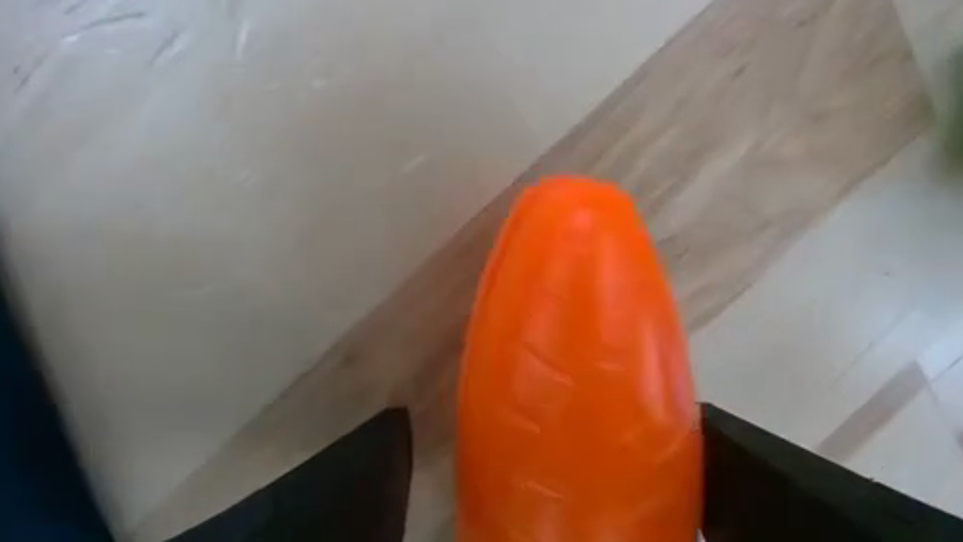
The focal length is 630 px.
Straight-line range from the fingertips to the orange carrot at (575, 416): 31 millimetres.
